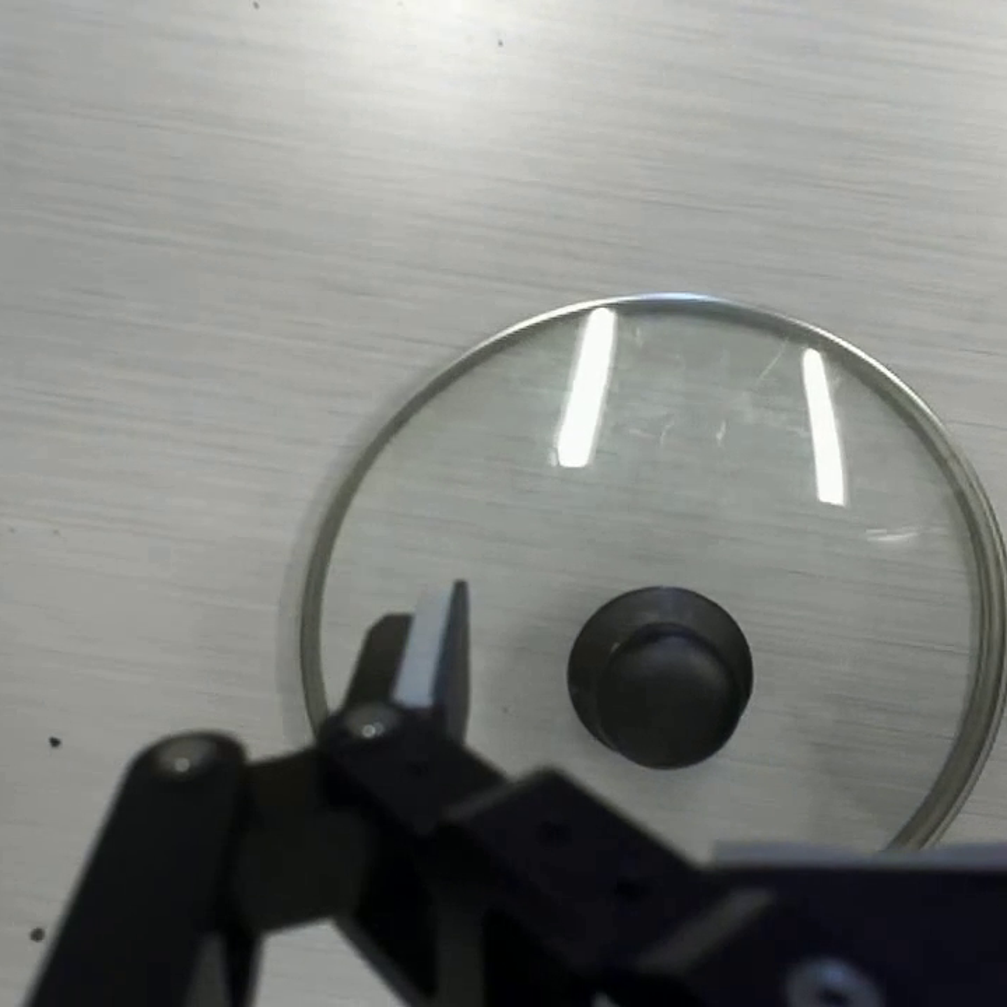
Would turning the camera left reduce the error in centring the lid?
(1) no
(2) yes
1
Swinging the camera left or right would put the lid closer to the centre of view. Which is it?
(1) right
(2) left
1
Pushing the dark knob from its right side in the image, would it travel toward the edge or the middle of the photo?
(1) the middle
(2) the edge
1
Which side of the dark knob would you tap to send it away from the middle of the picture, left or right?
(1) left
(2) right
1
